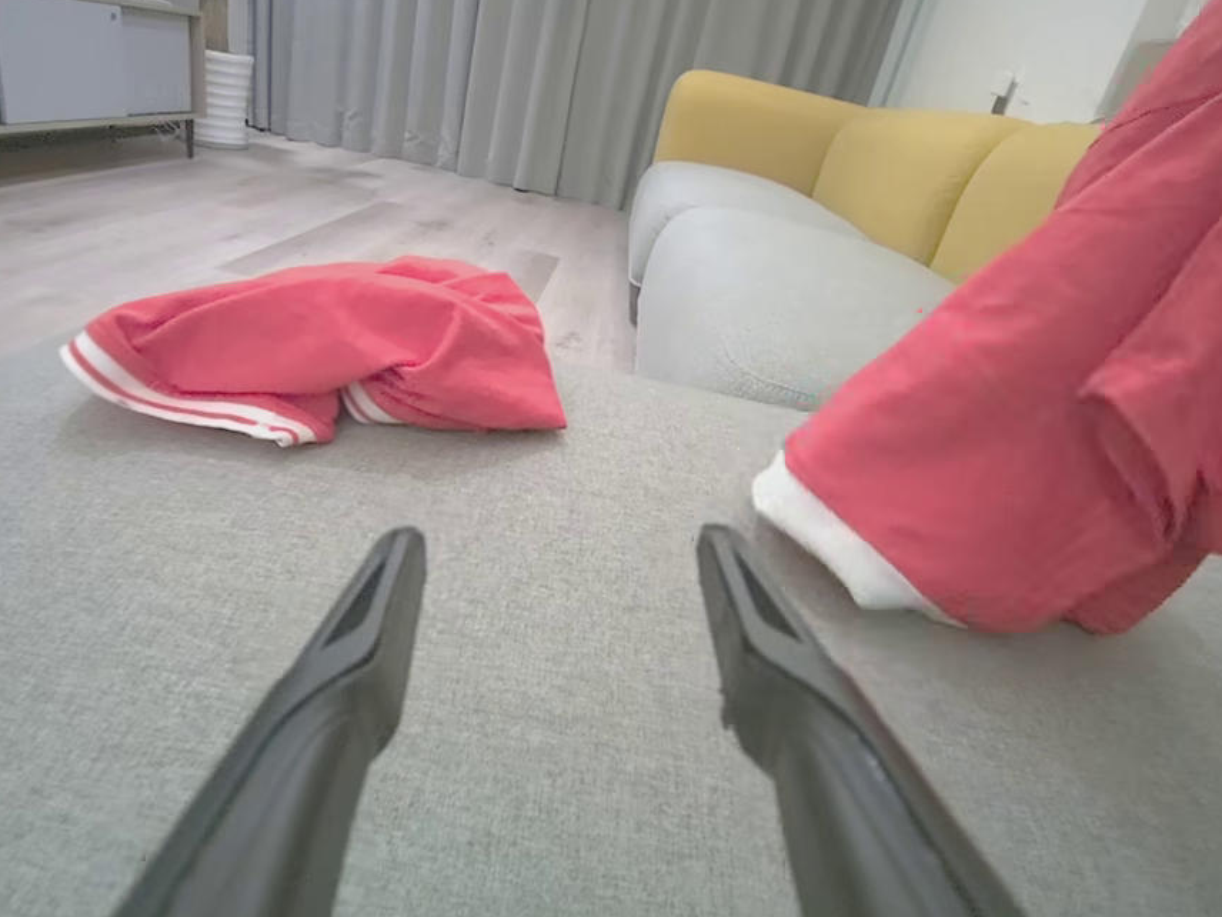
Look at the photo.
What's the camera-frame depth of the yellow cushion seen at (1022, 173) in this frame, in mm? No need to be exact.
I'd say 1293mm.

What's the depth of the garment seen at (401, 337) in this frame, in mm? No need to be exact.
I'd say 294mm.

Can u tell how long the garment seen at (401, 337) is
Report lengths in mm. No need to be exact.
around 203mm

